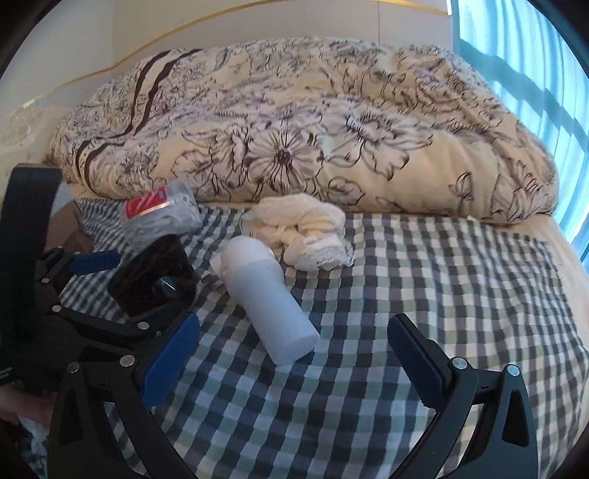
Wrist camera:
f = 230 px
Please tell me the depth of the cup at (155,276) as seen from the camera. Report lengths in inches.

Depth: 5.9 inches.

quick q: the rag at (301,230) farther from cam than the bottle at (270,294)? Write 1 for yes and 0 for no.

1

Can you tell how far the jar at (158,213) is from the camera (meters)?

It's 0.202 meters away.

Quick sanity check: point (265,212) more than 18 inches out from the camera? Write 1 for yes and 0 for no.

0

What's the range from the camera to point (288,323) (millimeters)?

I'd estimate 126 millimeters.

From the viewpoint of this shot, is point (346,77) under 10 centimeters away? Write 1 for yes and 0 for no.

0

